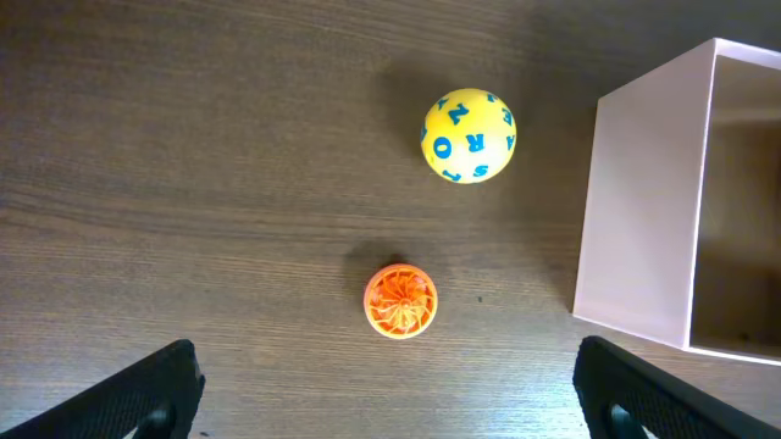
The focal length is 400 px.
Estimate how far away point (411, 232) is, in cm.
30.7
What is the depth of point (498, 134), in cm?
25.5
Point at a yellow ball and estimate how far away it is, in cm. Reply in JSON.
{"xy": [467, 134], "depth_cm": 25.2}
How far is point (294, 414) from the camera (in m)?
0.29
